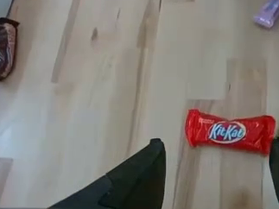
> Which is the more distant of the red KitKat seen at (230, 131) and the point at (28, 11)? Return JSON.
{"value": "point at (28, 11)"}
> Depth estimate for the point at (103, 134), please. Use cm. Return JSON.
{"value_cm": 32}
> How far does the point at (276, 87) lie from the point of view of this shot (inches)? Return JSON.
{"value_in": 11}
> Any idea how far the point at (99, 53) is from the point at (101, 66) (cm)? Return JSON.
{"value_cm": 2}
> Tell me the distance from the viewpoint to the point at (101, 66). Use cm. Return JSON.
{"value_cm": 35}
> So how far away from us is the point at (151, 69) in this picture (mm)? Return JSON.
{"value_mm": 328}
